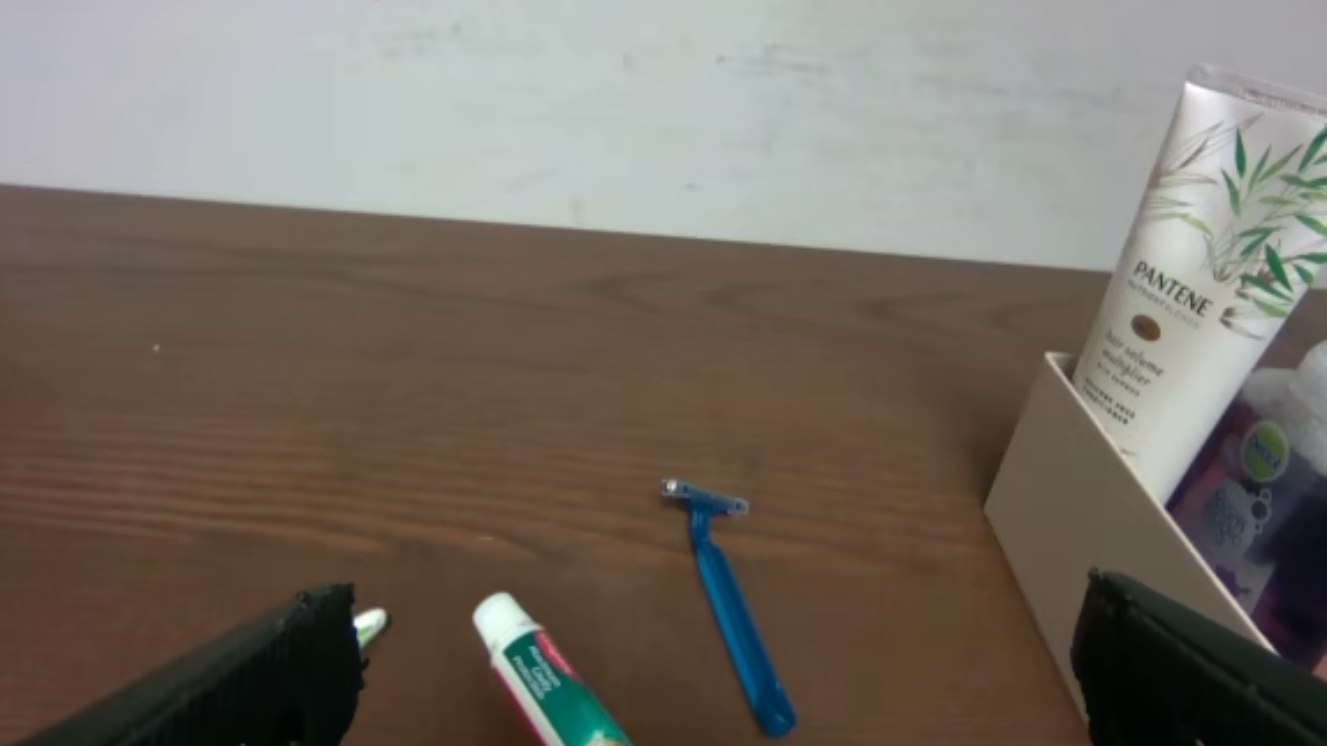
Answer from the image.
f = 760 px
Suppose a depth-based mist overlay is applied to the picture. Which of the tube at (1277,163) or the blue razor at (705,503) would be hidden less by the mist?
Answer: the tube
In a swap of the tube at (1277,163) and the blue razor at (705,503), is the tube at (1277,163)'s trip across the image toward the right or left?
Answer: left
Does moving the tube at (1277,163) to the image centre require decreasing its x-coordinate?
Answer: yes
Rotating the image by a full turn, which half holds the bottle at (1302,501), left or right?
Answer: right
Treating the image as a 2D array with row 0 at the bottom, is the tube at (1277,163) in a higher-numbered row than the blue razor at (705,503)?
Answer: yes
Using a depth slice that isolates whichever of the tube at (1277,163) and the blue razor at (705,503) is nearer, would the slice exclude the blue razor at (705,503)?
Answer: yes
